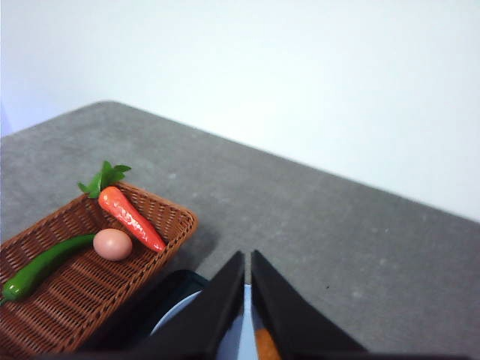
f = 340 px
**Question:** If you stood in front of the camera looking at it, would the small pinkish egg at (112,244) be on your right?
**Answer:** yes

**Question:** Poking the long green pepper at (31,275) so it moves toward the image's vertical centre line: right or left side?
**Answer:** left

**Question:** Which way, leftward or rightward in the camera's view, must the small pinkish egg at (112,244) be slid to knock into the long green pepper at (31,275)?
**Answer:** leftward

